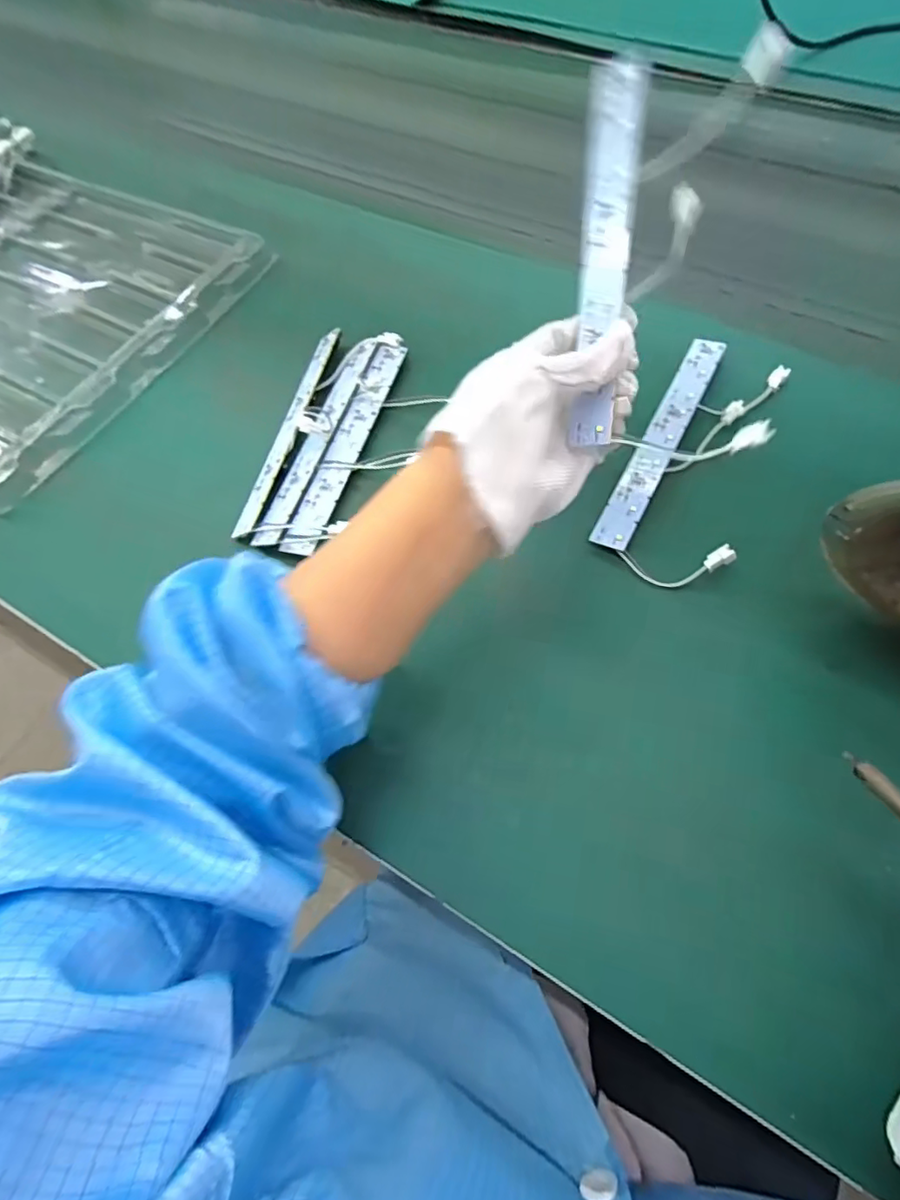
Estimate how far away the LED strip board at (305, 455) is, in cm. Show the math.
Edges: (369, 339), (261, 547)
Actual size ≈ 17.3 cm
Size in pixels = √((369 − 261)² + (547 − 339)²) = 234 px
Focal length ≈ 570 px
Depth = focal length × actual size / size in pixels = 570 × 17.3 / 234 = 42.1 cm
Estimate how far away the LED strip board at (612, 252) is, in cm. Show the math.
Edges: (622, 55), (583, 448)
Actual size ≈ 20.8 cm
Size in pixels = √((622 − 583)² + (448 − 55)²) = 395 px
Depth = focal length × actual size / size in pixels = 570 × 20.8 / 395 = 30.0 cm
